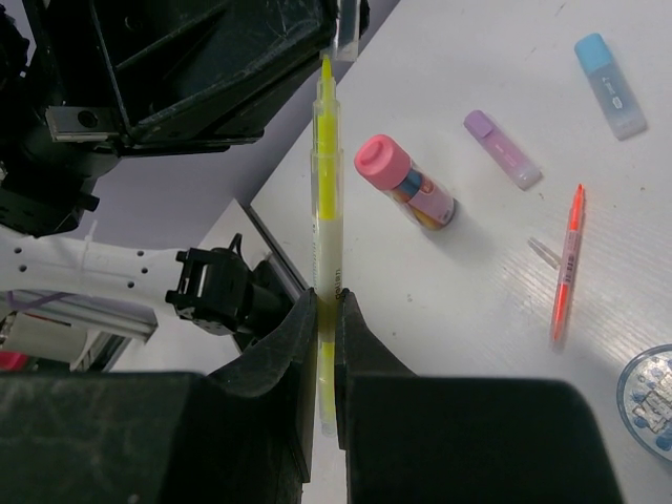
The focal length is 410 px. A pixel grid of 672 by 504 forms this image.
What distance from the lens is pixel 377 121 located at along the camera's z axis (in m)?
0.58

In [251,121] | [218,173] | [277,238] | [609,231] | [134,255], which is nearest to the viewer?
[251,121]

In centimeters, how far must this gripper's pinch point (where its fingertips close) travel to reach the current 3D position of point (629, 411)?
18.9

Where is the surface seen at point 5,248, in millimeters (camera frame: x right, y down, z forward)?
(-330, -1, 396)

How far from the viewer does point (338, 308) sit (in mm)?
128

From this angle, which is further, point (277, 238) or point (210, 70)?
point (277, 238)

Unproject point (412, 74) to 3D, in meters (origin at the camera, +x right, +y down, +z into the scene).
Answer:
(0.094, -0.245, 0.573)

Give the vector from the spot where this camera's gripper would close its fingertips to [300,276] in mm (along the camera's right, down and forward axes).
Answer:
(-54, 18, 411)

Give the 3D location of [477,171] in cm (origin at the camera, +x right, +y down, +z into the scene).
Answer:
(14.0, -8.2, 43.6)

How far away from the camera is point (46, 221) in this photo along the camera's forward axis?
0.25 metres

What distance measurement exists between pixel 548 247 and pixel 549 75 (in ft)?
0.64

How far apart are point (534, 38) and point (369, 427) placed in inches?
21.06

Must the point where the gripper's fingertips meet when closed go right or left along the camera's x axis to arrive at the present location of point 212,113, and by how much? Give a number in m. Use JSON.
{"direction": "left", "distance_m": 0.037}

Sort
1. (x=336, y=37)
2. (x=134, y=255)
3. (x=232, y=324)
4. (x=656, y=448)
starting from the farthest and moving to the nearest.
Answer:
(x=232, y=324)
(x=134, y=255)
(x=656, y=448)
(x=336, y=37)

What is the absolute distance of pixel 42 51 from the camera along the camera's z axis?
140 mm

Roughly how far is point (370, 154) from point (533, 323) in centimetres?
19.8

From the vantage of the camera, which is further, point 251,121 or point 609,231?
point 609,231

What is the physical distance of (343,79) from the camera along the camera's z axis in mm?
686

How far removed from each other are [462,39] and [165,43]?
0.50 metres

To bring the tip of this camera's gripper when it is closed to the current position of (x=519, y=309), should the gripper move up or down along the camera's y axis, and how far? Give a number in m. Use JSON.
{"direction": "down", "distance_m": 0.032}

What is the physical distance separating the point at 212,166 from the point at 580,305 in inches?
23.36

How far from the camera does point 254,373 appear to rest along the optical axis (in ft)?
0.26

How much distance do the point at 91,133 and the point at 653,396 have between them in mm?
287

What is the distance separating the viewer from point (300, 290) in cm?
54.9

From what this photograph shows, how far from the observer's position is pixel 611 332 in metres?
0.30

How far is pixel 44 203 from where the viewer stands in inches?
9.13

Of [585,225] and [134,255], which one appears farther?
[134,255]
